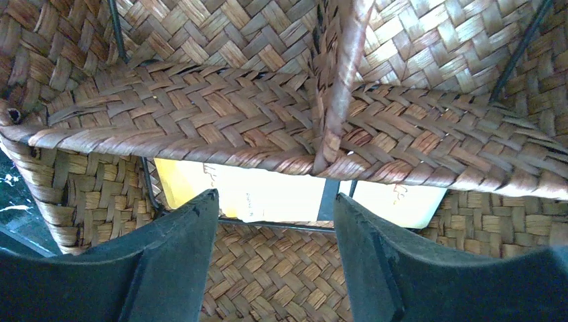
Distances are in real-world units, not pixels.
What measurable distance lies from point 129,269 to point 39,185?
0.194ft

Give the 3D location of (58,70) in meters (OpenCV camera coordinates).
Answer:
(-0.077, -0.033, 0.100)

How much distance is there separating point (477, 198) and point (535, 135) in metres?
0.05

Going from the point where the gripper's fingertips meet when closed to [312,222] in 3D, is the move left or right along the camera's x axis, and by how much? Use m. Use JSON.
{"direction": "right", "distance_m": 0.025}

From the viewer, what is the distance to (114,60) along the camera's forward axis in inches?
5.41

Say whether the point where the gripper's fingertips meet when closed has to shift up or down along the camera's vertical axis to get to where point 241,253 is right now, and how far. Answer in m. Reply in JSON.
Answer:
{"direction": "down", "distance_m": 0.040}

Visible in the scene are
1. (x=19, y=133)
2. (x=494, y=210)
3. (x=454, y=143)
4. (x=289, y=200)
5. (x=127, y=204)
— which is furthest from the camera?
(x=289, y=200)

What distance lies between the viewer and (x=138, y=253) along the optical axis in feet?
0.23

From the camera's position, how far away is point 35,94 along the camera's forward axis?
90 millimetres

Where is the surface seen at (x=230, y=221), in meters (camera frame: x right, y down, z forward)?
(-0.033, 0.039, 0.198)

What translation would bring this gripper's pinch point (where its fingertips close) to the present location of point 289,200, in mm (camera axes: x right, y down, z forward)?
(9, 6, 36)

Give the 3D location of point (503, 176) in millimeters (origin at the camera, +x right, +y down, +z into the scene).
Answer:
(69, 4, 88)

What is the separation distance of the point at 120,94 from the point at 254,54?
2.51 inches

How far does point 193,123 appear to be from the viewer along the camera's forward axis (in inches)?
4.00

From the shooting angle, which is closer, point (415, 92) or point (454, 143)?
point (454, 143)

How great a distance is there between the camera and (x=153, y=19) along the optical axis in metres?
0.13

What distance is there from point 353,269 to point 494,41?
124 mm

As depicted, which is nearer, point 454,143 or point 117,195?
point 454,143

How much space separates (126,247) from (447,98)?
0.15m

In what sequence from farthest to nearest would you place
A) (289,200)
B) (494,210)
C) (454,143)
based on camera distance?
(289,200), (494,210), (454,143)

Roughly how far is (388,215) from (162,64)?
0.16 meters

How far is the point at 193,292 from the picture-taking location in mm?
114

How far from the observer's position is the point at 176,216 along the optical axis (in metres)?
0.11

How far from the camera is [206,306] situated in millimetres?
159

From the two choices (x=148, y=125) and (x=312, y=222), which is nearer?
(x=148, y=125)

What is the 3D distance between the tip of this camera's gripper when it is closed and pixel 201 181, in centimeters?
5.3

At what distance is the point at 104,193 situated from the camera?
13.7 centimetres
